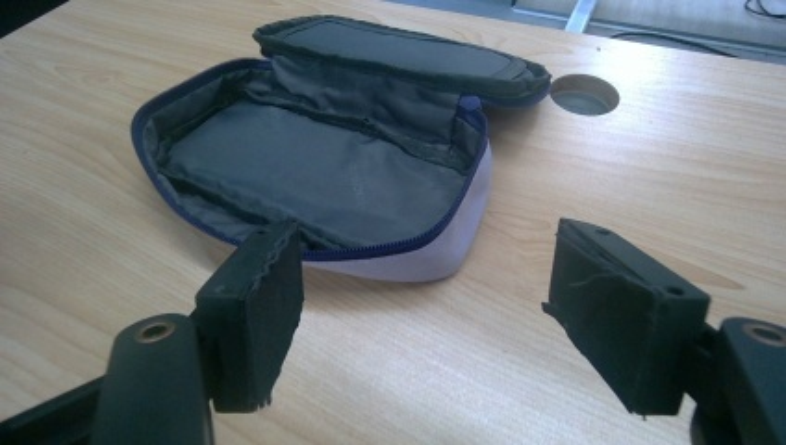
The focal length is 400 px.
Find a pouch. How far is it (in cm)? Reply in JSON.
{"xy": [323, 134], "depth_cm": 27.7}
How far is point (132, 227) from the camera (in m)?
0.251
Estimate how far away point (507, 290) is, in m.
0.211
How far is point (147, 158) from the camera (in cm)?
23.8
